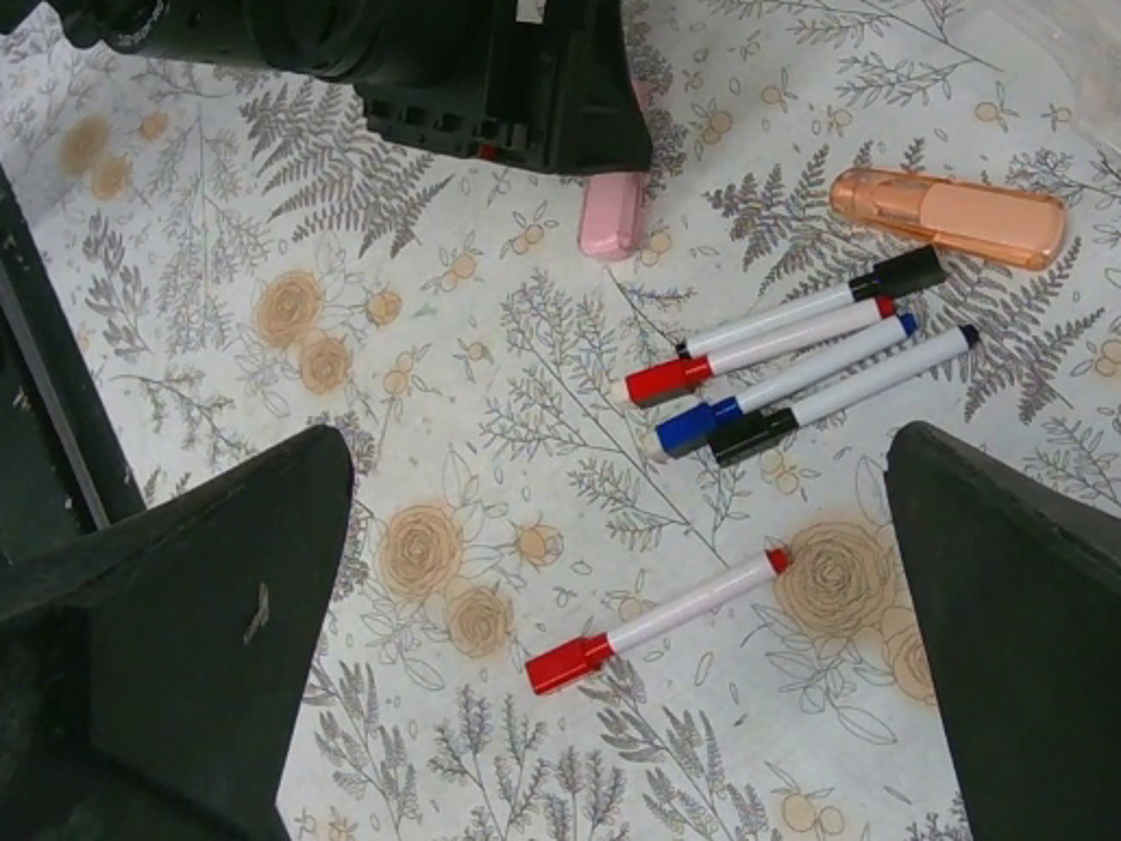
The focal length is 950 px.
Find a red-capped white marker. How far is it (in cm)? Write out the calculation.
Location: (571, 661)
Endpoints: (532, 681), (787, 553)
Size in the image = √((787 - 532)² + (681 - 553)²) = 285 px
Physical size ≈ 10.5 cm
Depth = focal length · physical size / size in the image = 950 · 10.5 / 285 = 35.0 cm
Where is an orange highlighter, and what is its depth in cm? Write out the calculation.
Location: (989, 221)
Endpoints: (835, 181), (1061, 238)
Size in the image = √((1061 - 835)² + (238 - 181)²) = 233 px
Physical size ≈ 8.4 cm
Depth = focal length · physical size / size in the image = 950 · 8.4 / 233 = 34.2 cm
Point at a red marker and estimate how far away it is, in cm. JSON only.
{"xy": [656, 384], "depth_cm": 36.6}
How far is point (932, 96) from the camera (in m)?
0.377
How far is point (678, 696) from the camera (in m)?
0.339
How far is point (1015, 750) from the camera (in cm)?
10.2
